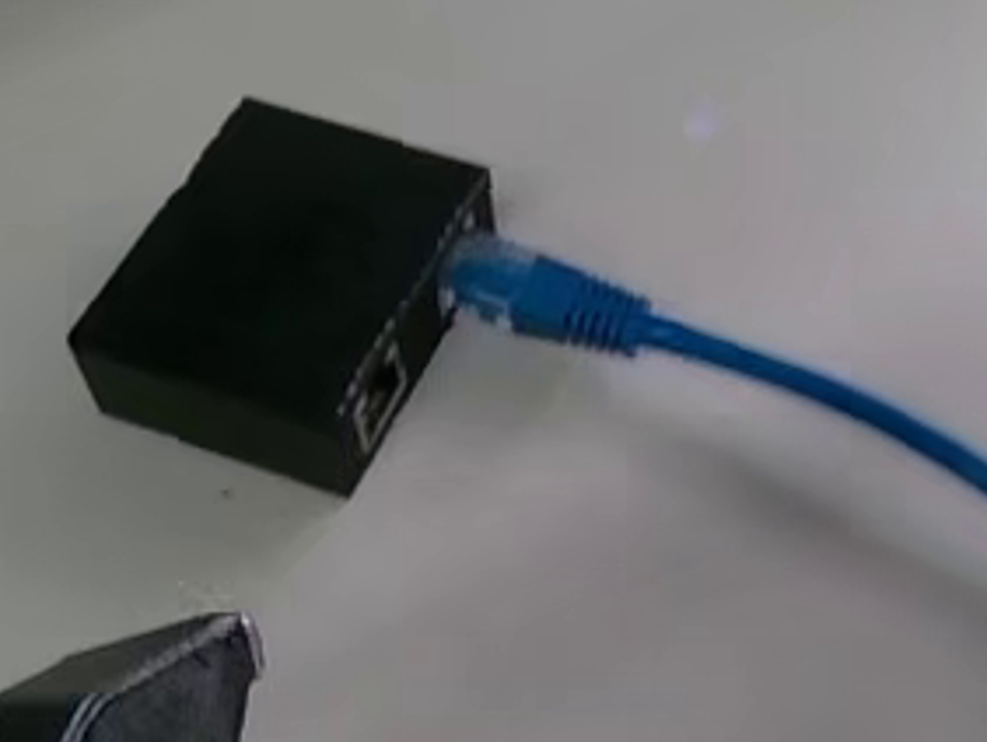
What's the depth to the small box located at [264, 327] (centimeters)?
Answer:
19.9 cm.
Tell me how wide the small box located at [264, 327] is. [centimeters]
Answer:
4.6 cm.
